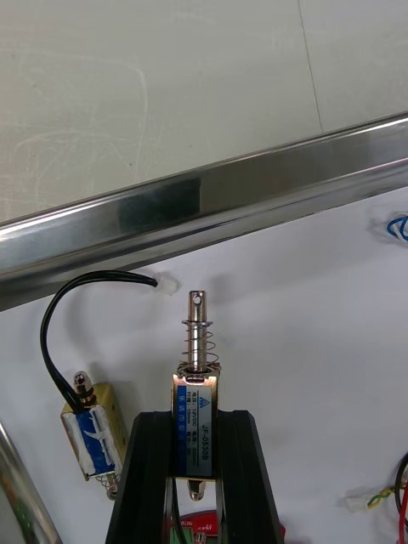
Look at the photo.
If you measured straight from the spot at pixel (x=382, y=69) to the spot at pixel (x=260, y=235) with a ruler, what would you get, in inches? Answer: about 2.8 inches
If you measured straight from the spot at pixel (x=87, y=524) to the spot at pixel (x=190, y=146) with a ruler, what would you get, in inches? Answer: about 6.2 inches
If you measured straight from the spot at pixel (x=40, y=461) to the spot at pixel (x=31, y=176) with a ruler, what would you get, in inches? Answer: about 4.2 inches
